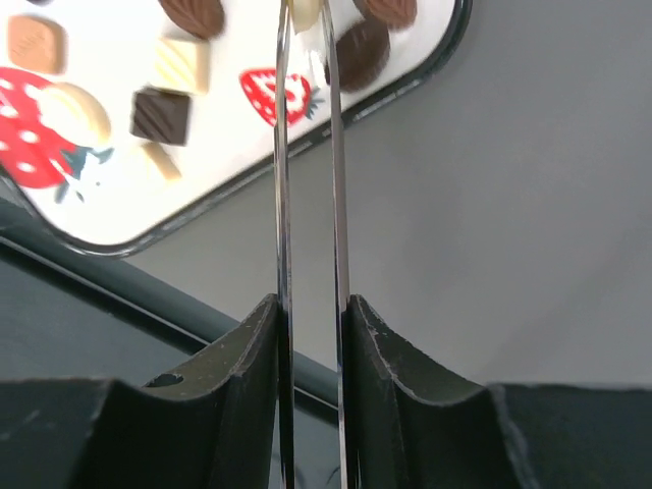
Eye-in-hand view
Q: In three-dimensional space, how far apart are pixel <531, 94> and pixel <272, 170>?
A. 6.7 centimeters
B. 14.3 centimeters
A: B
Q: In three-dimensional space, how far apart are pixel <26, 191> and pixel <465, 248>?
A. 25.6 centimeters
B. 51.6 centimeters
A: A
Q: In three-dimensional space, how far apart are pixel <573, 65> and pixel <193, 290>?
A. 95.4 centimeters
B. 25.0 centimeters
C. 48.9 centimeters
D. 186.2 centimeters
A: B
Q: quick q: pixel <553, 272> under 13 centimeters from the cam?
A. Yes
B. No
A: B
Q: Where along the depth axis is pixel <531, 94>, counting from the camera?
A. 66.7 centimeters
B. 20.6 centimeters
C. 37.1 centimeters
A: B
Q: Which one is more distant from the lens: pixel <193, 290> or pixel <272, 170>?
A. pixel <272, 170>
B. pixel <193, 290>
A: B
Q: What distance separates pixel <573, 65> from the camera?
A. 20.1 centimeters
B. 12.0 centimeters
C. 33.5 centimeters
D. 55.9 centimeters
A: A
Q: Depth reading at pixel <26, 191>?
A. 22.5 centimeters
B. 33.1 centimeters
C. 48.6 centimeters
A: A
